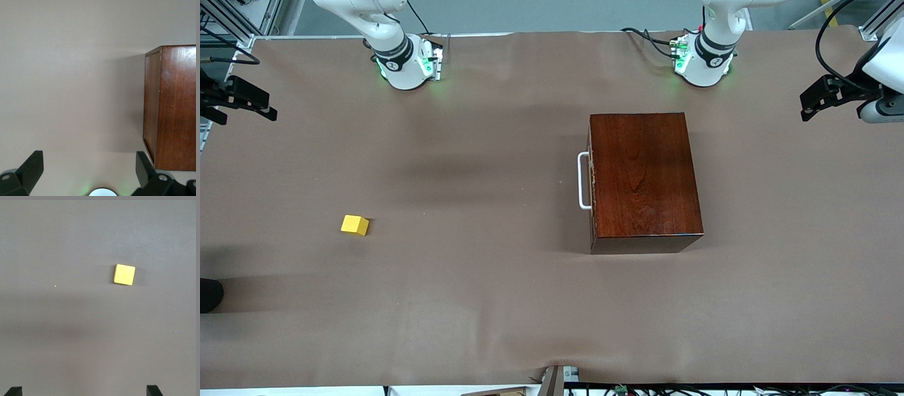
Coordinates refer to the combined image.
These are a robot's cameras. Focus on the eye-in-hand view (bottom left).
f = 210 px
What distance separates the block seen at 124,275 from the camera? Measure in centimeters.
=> approx. 56.6 cm
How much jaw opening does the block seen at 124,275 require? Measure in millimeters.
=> approx. 54 mm
